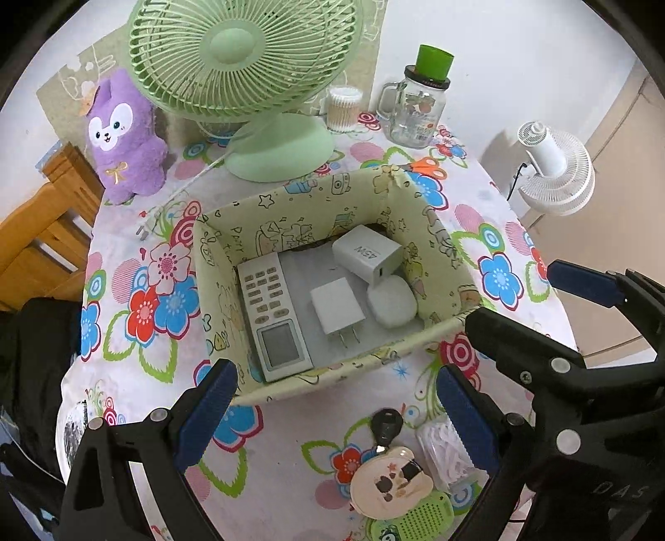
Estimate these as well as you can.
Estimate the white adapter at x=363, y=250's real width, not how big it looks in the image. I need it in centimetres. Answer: about 6.3 cm
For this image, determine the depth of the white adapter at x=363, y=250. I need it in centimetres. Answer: about 24.1 cm
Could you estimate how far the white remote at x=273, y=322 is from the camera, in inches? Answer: about 8.9 in
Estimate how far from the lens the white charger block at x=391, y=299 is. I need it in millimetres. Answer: about 245 mm
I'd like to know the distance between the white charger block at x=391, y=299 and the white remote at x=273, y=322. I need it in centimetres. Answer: about 11.4 cm
